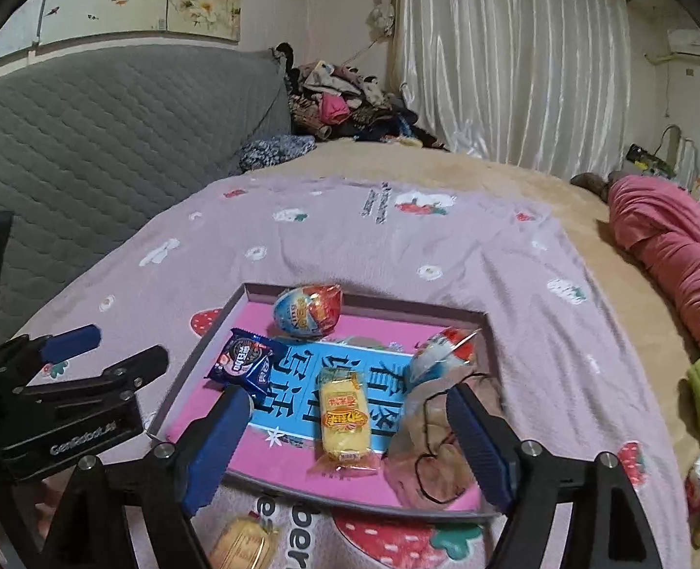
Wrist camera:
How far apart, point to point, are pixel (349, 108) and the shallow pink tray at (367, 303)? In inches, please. The distance is about 61.6 in.
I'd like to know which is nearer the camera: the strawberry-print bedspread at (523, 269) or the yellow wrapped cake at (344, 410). The nearer one is the yellow wrapped cake.
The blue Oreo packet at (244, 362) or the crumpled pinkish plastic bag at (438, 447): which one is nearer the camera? Looks like the crumpled pinkish plastic bag.
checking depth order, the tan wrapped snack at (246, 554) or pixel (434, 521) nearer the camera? Looks like the tan wrapped snack at (246, 554).
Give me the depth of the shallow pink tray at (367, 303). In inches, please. I'd say 13.8 in.
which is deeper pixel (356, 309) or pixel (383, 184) Pixel (383, 184) lies farther out.
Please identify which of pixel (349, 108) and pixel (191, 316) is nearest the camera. Pixel (191, 316) is closer.
